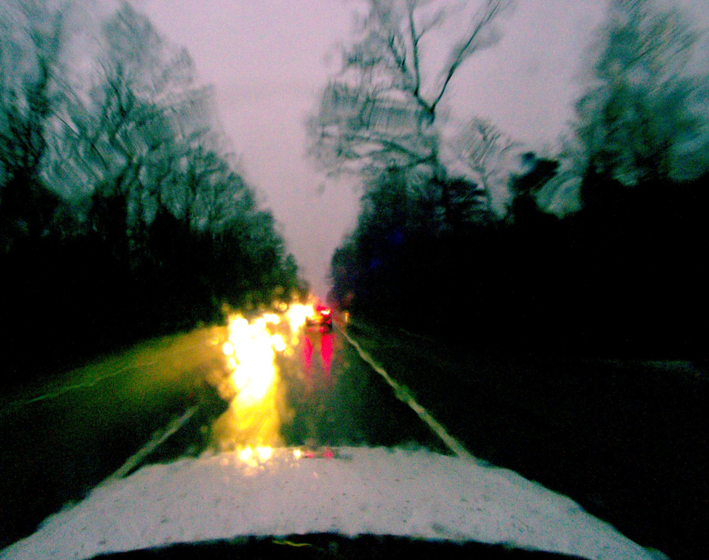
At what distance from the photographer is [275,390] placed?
258 inches

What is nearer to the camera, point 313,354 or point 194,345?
point 194,345

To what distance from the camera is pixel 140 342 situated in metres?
20.2

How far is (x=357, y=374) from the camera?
8.00 m

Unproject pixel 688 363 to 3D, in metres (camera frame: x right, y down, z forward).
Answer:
(7.83, 1.99, 9.85)

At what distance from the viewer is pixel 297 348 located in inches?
834

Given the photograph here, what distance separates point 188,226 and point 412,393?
37435 millimetres

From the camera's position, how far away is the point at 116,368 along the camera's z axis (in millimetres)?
10094

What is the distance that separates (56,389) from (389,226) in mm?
25546

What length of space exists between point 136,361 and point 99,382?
11.8 feet

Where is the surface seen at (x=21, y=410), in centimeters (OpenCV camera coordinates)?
(-572, 219, 579)

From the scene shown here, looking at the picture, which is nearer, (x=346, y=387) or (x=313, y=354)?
(x=346, y=387)

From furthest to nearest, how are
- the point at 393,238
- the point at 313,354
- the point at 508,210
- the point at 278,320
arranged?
the point at 393,238
the point at 278,320
the point at 313,354
the point at 508,210

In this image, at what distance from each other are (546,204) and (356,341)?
37.8ft

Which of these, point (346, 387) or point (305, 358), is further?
point (305, 358)

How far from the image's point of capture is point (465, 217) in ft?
79.3

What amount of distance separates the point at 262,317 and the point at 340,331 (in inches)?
198

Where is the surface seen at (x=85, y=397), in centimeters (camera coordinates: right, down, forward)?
(-491, 210, 631)

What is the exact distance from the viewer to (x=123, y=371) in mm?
9449

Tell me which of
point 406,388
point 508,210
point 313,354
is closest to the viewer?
point 406,388

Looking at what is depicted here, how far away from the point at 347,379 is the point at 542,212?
44.8ft

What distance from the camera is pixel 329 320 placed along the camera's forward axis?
70.5ft

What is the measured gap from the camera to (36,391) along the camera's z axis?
7084 mm
